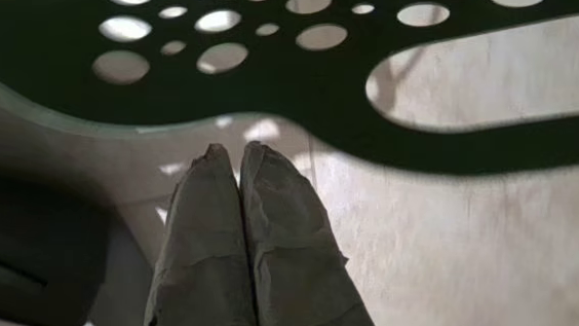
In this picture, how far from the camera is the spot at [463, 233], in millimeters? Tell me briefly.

The spot at [463, 233] appears at a camera distance of 722 millimeters.

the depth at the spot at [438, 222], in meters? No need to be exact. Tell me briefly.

The estimated depth of the spot at [438, 222] from the camera is 0.71 meters.

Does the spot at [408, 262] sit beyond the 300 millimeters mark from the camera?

Yes.

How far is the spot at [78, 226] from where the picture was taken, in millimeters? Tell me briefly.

The spot at [78, 226] appears at a camera distance of 559 millimeters.

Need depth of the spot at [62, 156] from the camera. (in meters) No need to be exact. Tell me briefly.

The camera is separated from the spot at [62, 156] by 0.57 meters.

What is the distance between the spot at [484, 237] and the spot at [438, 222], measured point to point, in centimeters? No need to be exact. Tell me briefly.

distance from the spot at [484, 237] to the spot at [438, 222] is roughly 6 centimeters

